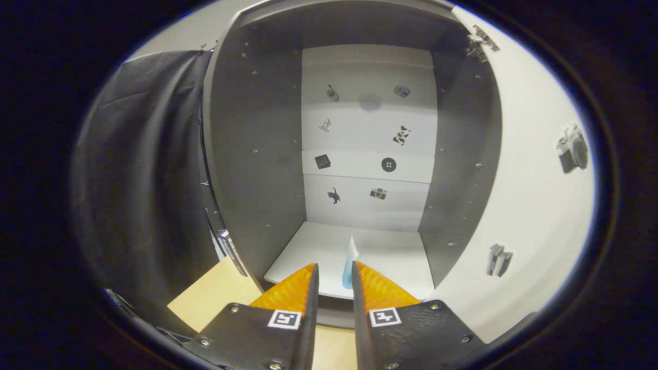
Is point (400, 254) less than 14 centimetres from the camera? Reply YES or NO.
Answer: NO
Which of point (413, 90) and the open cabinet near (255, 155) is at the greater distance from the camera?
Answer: point (413, 90)
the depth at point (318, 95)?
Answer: around 41.1 centimetres
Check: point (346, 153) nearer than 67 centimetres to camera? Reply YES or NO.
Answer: YES
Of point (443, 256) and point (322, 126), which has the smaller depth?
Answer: point (443, 256)
